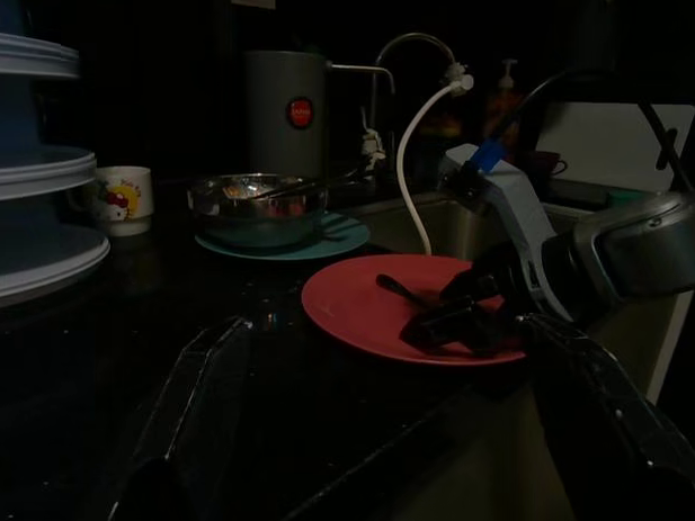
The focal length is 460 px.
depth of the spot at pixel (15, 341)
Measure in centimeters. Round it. 36 cm.
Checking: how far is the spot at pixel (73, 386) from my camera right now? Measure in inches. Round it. 12 in.
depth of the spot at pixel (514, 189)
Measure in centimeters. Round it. 31 cm.
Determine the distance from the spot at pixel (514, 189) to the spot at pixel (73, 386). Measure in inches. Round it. 13 in.
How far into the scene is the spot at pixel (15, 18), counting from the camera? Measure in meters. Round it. 0.50 m.
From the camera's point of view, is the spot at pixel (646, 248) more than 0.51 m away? No.
